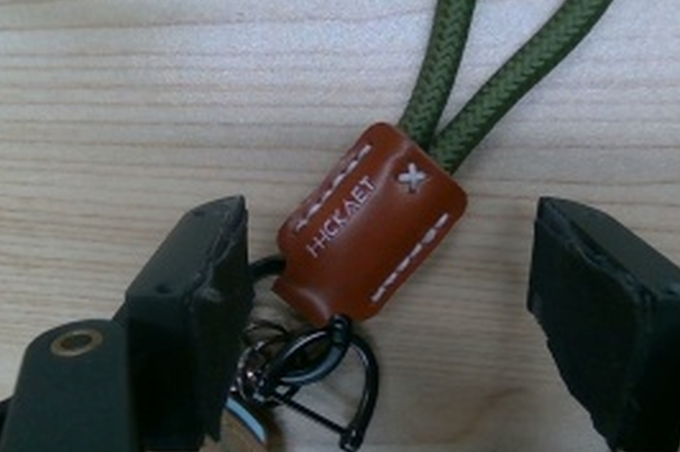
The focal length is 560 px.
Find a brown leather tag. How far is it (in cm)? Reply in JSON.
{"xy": [364, 228], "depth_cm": 10.3}
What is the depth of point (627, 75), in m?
0.108
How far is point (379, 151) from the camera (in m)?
0.103
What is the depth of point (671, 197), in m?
0.110
